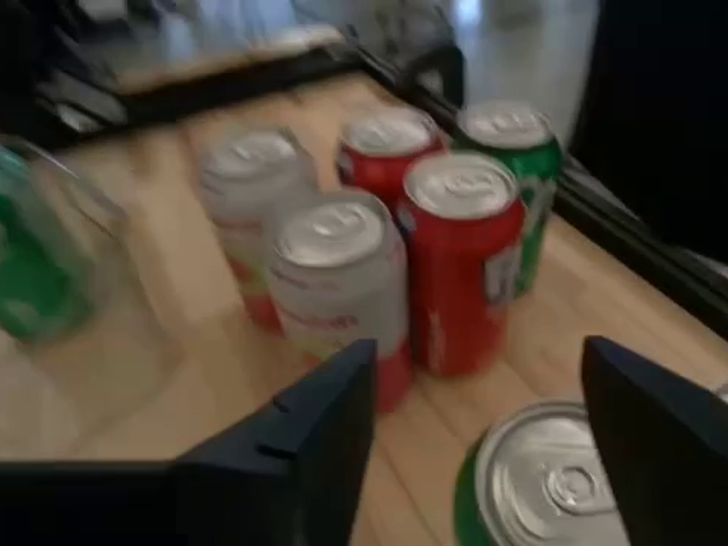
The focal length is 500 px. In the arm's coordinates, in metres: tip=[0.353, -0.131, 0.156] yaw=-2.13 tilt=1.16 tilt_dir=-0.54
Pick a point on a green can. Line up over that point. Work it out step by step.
Green can: at (542, 478)
Where the gripper would land: (464, 458)
Gap right in the image ~ 0.021 m
Gap up in the image ~ -0.008 m
Image right, in the arm's axes = (cos(yaw), sin(yaw)) = (cos(-2.13), sin(-2.13)) = (-0.531, -0.848)
Image up, in the arm's axes = (-sin(yaw), cos(yaw)) = (0.848, -0.531)
Move = gap right * image right + gap up * image up = 0.021 * (-0.531, -0.848) + (-0.008) * (0.848, -0.531) = (-0.018, -0.014) m
Goal = tip + move = (0.353, -0.131) + (-0.018, -0.014) = (0.335, -0.145) m
Distance to move = sqrt((-0.018)**2 + (-0.014)**2) = 0.023 m
Lined up before moving (within 0.02 m)? 0.023 >= 0.02, so no
